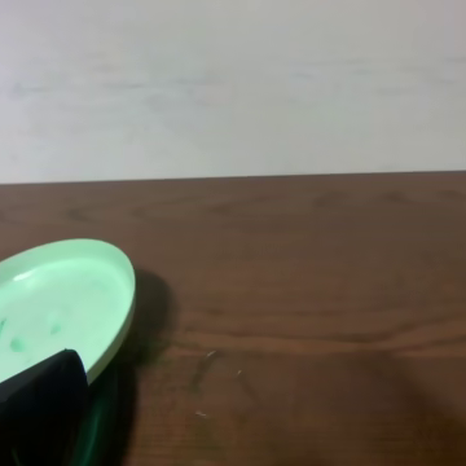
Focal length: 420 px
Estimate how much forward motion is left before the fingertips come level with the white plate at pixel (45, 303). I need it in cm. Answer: 22.2 cm
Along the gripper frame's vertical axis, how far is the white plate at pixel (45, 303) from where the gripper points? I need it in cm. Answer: 13.1 cm down
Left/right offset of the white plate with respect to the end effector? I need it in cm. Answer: 20.3 cm left
